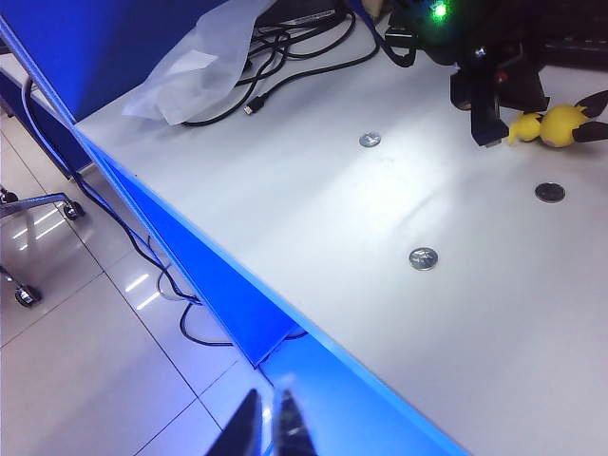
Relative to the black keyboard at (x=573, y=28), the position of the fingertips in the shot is lower.
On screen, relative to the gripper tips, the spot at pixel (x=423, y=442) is lower.
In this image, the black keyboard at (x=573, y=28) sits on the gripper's right.
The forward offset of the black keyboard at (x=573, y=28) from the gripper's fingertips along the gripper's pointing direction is 35 cm.
